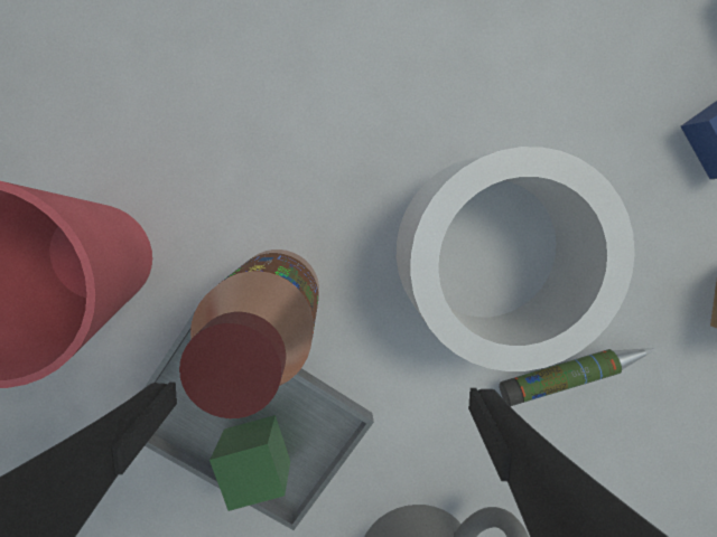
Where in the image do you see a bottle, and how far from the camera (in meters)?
(251, 335), 0.134 meters

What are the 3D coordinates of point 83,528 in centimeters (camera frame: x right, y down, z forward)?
(-16.0, 15.1, 26.5)

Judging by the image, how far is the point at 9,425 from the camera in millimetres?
252

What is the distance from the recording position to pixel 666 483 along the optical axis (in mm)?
279

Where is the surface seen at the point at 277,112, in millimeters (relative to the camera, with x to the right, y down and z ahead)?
(-41, -79, 232)

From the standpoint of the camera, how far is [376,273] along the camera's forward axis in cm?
24.8

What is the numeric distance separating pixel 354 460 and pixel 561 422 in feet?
0.406

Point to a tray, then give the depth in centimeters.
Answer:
(301, 422), 25.7 centimeters

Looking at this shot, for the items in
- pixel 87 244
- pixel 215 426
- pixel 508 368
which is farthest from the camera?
pixel 215 426

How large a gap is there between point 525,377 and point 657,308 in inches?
3.39

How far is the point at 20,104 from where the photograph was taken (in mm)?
225

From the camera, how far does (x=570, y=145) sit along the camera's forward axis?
24.2cm

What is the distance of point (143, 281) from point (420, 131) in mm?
162

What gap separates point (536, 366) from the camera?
21.0cm

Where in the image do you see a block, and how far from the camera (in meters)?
[251,463], 0.228 meters

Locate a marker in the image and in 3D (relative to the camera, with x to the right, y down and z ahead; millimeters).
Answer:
(568, 375), at (115, 58, 249)

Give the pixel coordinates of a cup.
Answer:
[58, 278]

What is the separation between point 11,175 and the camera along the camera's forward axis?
231mm

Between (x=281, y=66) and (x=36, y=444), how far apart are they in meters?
0.246

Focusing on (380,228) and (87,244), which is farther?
(380,228)

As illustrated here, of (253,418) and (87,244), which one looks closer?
(87,244)

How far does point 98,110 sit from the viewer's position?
22.7 cm
